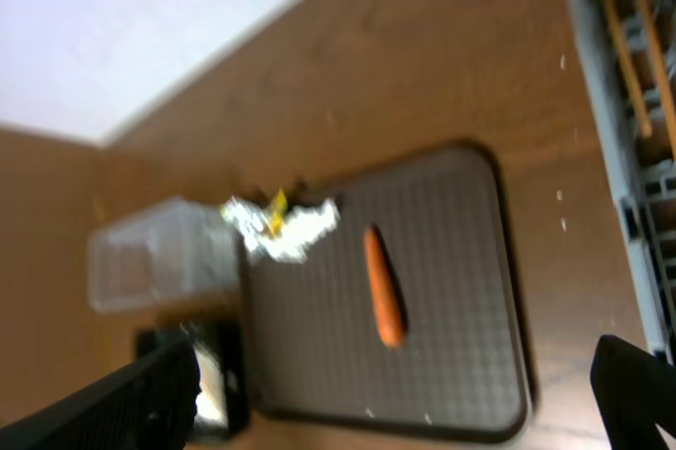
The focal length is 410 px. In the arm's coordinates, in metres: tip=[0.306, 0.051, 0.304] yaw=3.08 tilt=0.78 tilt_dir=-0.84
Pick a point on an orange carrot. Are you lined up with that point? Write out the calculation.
Orange carrot: pixel (384, 300)
Where the gripper would land, going straight down: (594, 289)
Offset right in the image ≈ -0.209 m
Offset up in the image ≈ -0.021 m
Image right, in the arm's axes = (cos(yaw), sin(yaw)) = (cos(3.08), sin(3.08)) = (-0.998, 0.062)
Image up, in the arm's axes = (-sin(yaw), cos(yaw)) = (-0.062, -0.998)
Move = offset right × image right + offset up × image up = -0.209 × (-0.998, 0.062) + (-0.021) × (-0.062, -0.998) = (0.210, 0.008) m
New position = tip + move = (0.306, 0.051) + (0.210, 0.008) = (0.516, 0.059) m
Distance to move = √(0.210² + 0.008²) = 0.210 m
Lined up (within 0.02 m)? 0.210 ≥ 0.02, so no
